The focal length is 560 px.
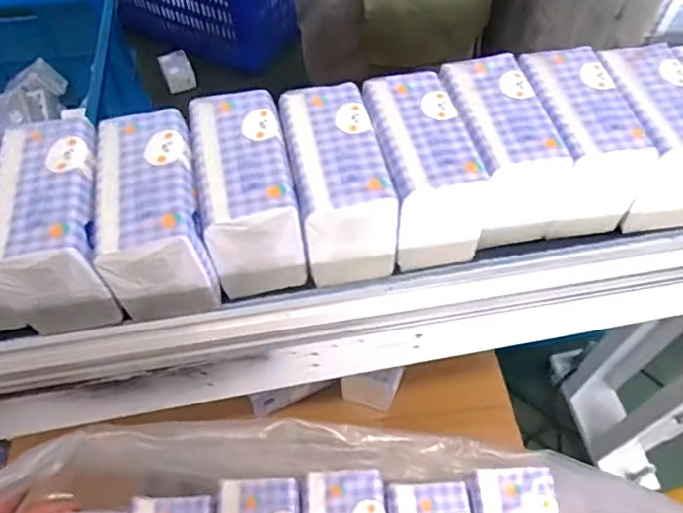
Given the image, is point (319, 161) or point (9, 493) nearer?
point (319, 161)

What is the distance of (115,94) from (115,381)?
102.0 centimetres

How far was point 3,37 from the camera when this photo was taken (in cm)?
137.8

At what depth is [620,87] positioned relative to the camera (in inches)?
16.38

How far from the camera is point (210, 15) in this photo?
167.4cm

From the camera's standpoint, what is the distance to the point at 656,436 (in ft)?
3.502

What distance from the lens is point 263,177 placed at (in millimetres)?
359

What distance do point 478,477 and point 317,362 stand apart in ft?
0.494

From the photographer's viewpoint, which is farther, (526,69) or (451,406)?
(451,406)

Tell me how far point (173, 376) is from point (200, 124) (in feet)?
0.589

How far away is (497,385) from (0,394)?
0.575 metres

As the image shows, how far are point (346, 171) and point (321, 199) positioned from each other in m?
0.030

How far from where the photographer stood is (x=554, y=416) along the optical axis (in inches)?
48.23

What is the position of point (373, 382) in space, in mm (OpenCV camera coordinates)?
(39, 151, 673)

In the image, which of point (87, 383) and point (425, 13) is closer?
point (87, 383)

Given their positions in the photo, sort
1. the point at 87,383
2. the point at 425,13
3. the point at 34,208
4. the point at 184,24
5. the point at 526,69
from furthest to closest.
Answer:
the point at 184,24 → the point at 425,13 → the point at 526,69 → the point at 87,383 → the point at 34,208

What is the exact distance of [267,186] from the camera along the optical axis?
0.357 m

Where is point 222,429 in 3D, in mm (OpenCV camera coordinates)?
(-103, 149, 483)

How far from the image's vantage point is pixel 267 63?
5.960 ft

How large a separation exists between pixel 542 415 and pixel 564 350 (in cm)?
15.2

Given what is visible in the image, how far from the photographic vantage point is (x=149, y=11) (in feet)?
5.673

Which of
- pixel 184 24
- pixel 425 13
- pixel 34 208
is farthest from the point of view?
pixel 184 24

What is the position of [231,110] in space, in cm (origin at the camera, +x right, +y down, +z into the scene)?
(-7.8, -10.3, 39.6)
